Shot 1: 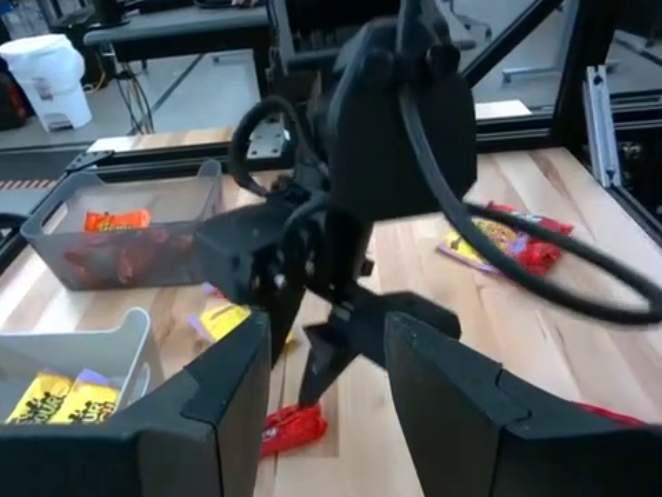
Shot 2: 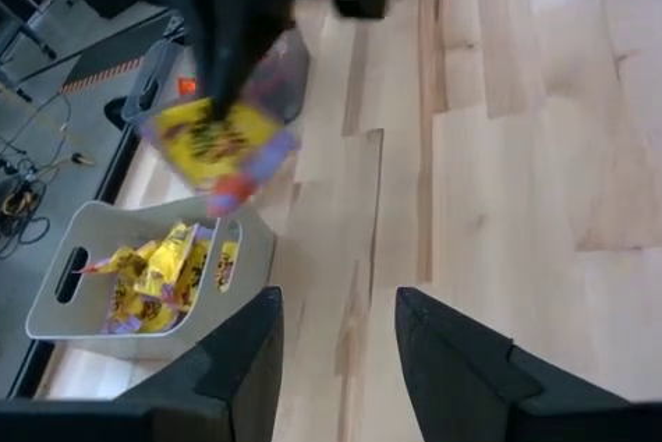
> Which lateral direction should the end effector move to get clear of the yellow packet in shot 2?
Right
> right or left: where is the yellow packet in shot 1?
Left
